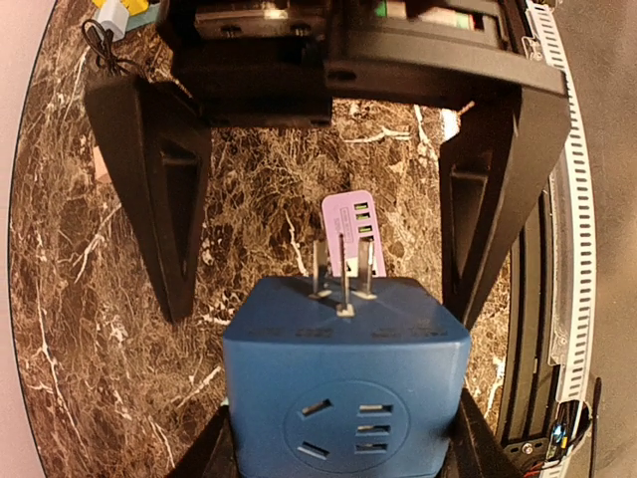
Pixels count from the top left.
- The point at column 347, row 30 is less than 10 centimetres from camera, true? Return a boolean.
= true
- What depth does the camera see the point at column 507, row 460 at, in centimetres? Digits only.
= 5.9
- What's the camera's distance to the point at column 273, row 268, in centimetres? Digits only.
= 35.3
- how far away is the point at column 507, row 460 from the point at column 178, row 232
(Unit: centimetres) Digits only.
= 12.0
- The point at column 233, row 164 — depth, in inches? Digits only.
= 14.2
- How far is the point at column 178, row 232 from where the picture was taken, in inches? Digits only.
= 4.5
